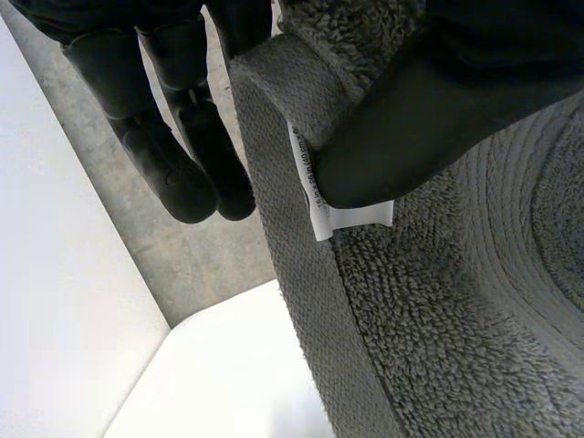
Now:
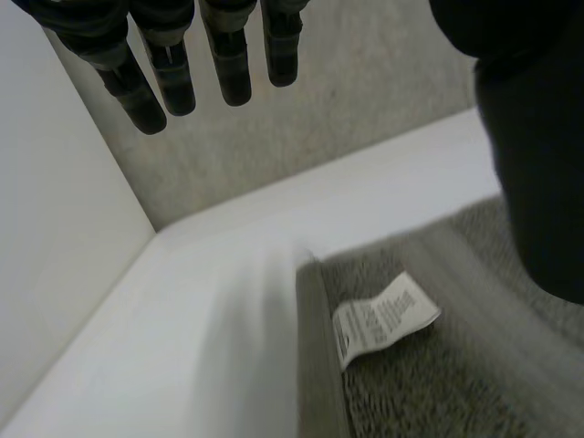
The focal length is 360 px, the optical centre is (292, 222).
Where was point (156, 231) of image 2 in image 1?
[171, 327]
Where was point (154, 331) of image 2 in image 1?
out of view
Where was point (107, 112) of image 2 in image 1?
[126, 215]
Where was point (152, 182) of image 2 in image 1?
[167, 277]
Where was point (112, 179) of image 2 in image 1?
[129, 279]
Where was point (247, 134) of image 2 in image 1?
[258, 229]
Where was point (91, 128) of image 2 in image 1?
[111, 231]
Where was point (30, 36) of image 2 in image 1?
[63, 155]
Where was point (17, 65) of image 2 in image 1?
[49, 184]
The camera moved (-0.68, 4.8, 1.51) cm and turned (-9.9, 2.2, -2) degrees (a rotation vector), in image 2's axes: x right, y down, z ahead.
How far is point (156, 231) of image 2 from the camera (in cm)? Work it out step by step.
Same point in image 1: (171, 327)
Lens distortion: small
Corrected for the turn = (171, 327) rotated by (9.9, -2.2, 2) degrees = (157, 259)
Parallax in y = 259 - 231 = 28 px
Pixels from centre = 259 - 222 = 37 px
Depth = (focal length * move down - pixels from centre * move ahead) / parallax = (360 * 4.8 - 37 * 1.51) / 28 = (1728 - 55.87) / 28 = 1672.13 / 28 = 59.7 cm
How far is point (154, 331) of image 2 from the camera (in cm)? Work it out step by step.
Same point in image 1: out of view, so can't triangulate
Depth: about 30.2 cm
